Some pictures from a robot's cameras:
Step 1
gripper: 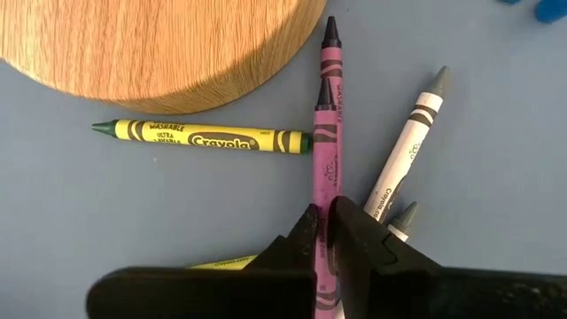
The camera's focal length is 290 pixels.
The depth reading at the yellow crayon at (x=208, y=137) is 0.11 m.
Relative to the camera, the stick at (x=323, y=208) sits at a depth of 0.10 m.
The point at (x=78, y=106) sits 0.13 m from the camera.
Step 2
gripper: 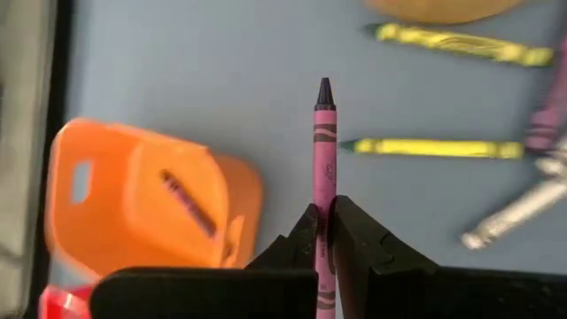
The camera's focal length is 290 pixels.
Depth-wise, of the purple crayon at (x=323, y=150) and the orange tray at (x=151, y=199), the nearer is the purple crayon.
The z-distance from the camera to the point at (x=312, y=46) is 0.19 m.
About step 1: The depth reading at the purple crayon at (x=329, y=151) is 0.10 m.
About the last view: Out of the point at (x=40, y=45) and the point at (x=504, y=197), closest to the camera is the point at (x=504, y=197).
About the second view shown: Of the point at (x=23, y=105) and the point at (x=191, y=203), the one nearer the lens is the point at (x=191, y=203).
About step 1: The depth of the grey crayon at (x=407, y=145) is 0.11 m.
